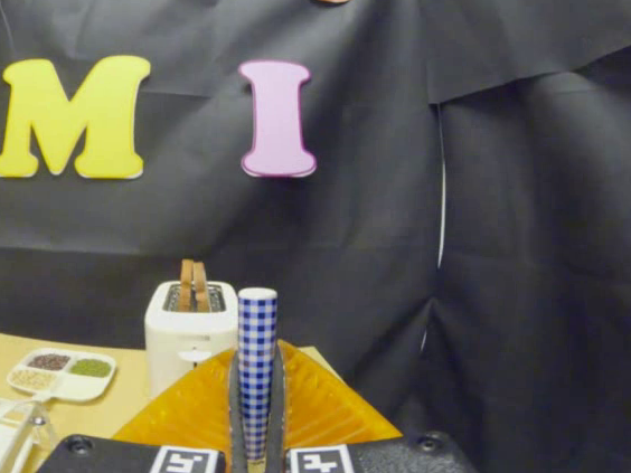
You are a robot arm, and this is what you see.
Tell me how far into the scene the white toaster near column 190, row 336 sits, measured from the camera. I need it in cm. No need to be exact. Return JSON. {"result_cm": 38}
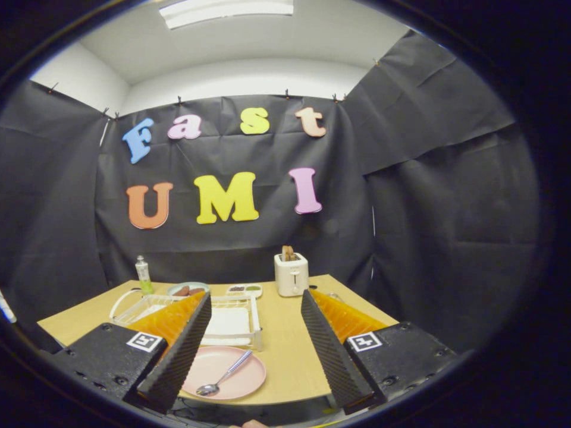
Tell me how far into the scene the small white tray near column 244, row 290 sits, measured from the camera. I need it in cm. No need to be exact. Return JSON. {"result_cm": 76}
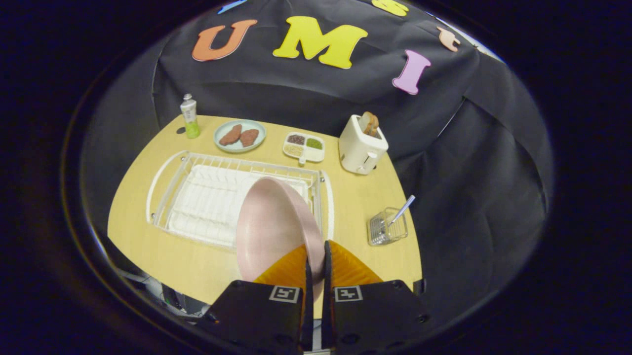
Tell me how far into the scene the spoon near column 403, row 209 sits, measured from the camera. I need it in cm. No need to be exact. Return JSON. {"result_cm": 39}
